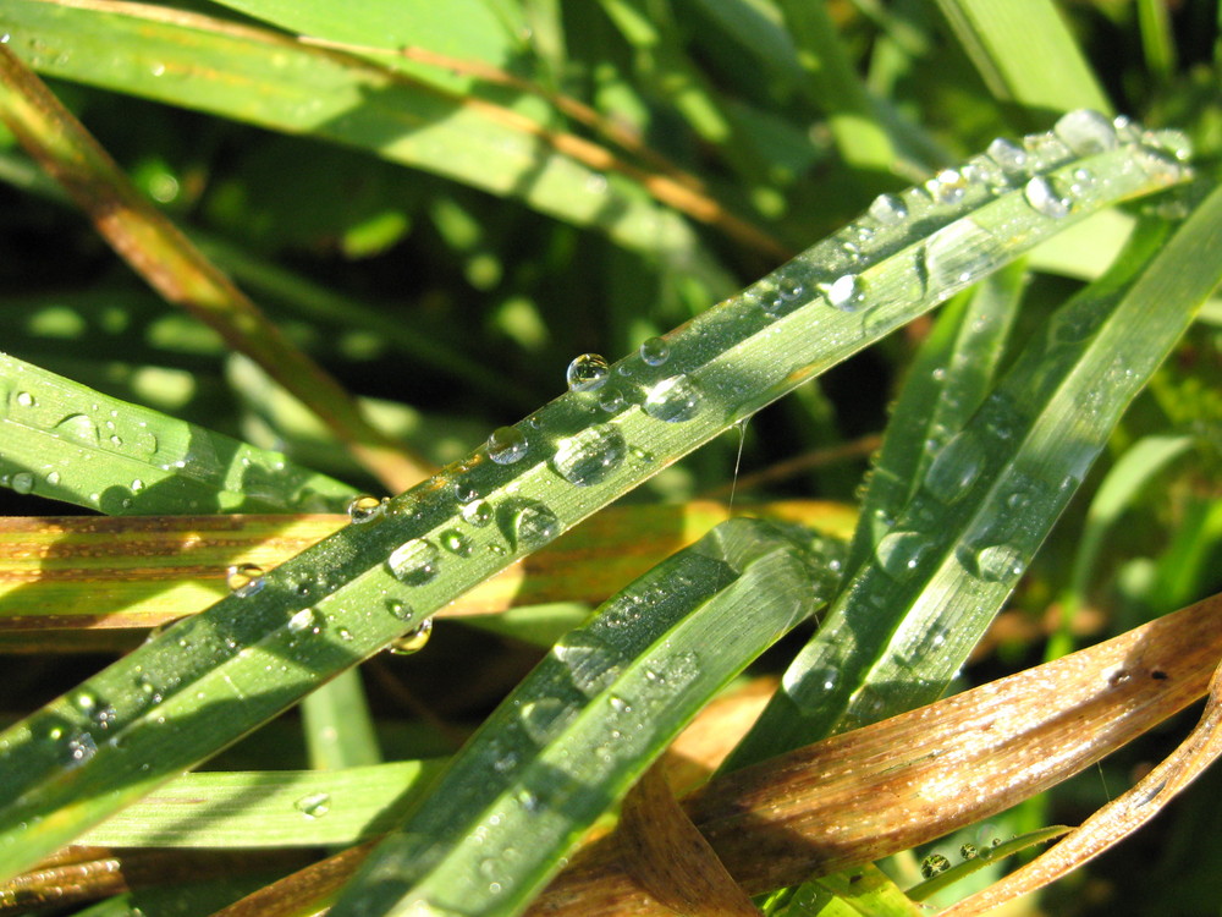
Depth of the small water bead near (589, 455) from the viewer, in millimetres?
Approximately 77 mm.
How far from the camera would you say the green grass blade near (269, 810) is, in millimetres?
Around 80 mm.
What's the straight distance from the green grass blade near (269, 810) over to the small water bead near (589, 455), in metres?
Estimated: 0.031 m.
